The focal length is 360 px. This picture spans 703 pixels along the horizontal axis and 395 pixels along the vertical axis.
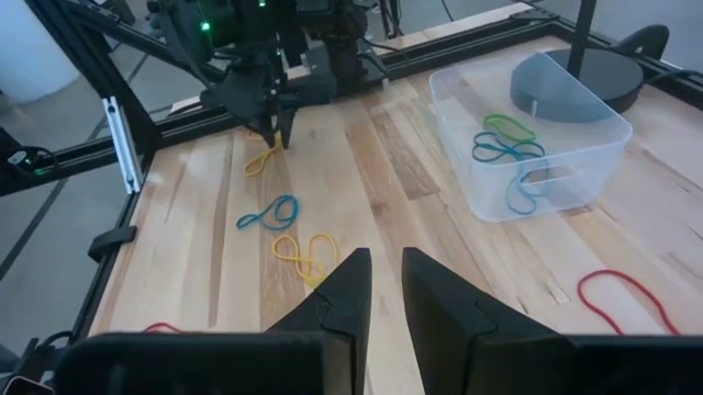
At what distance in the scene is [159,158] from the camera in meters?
0.59

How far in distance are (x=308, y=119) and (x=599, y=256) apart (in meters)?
0.44

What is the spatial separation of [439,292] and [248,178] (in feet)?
1.51

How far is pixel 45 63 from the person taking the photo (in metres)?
3.19

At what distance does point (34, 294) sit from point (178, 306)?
175.7 centimetres

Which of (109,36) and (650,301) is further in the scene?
(109,36)

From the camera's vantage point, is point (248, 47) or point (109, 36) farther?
point (109, 36)

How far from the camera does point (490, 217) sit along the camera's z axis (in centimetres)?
36.1

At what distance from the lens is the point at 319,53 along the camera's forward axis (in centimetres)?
66.4

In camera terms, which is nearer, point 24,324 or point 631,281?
point 631,281

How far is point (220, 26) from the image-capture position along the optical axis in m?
0.38

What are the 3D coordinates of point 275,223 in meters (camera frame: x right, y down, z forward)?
(-0.093, 0.027, 0.425)

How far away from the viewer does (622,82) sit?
437 millimetres

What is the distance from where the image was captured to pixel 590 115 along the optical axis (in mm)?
360

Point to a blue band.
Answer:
[269, 212]

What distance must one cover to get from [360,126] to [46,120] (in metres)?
3.55

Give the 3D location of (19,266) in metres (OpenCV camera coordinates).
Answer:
(-1.643, 0.324, 1.739)

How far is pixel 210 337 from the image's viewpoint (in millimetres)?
36
